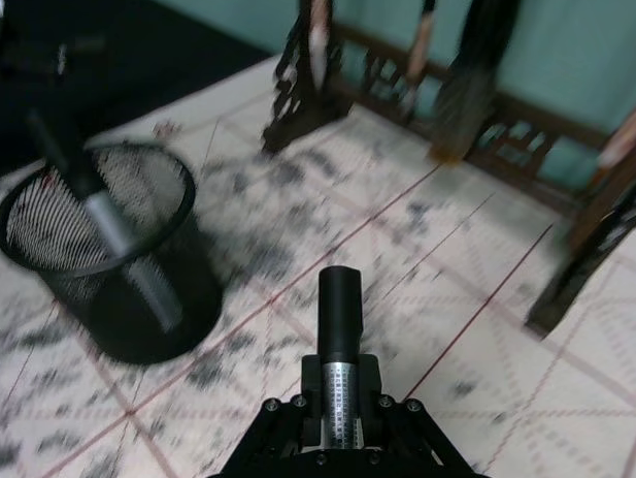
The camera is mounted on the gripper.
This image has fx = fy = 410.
Question: Measure the surface at x=372, y=348 to the surface at x=231, y=219, straight line. Report lengths in cm. Leave out the unit.
Answer: 13.1

Question: What's the depth to the surface at x=444, y=41? Report lengths in cm. Leave out the unit.
Answer: 34.0

Question: depth of the surface at x=372, y=348
Report lengths in cm. Leave out the unit.
Answer: 22.5

